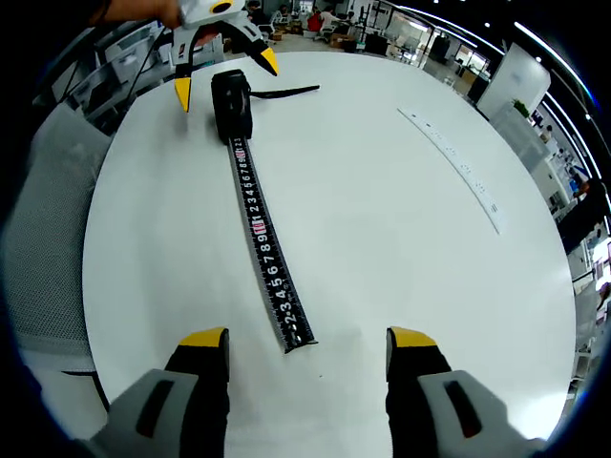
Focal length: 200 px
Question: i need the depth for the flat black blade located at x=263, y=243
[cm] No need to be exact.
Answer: 16 cm

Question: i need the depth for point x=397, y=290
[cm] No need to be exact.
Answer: 17 cm

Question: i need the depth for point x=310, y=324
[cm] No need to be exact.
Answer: 15 cm

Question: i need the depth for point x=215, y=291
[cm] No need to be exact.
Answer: 15 cm

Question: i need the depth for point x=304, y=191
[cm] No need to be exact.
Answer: 20 cm

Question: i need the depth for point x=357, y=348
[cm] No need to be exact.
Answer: 14 cm

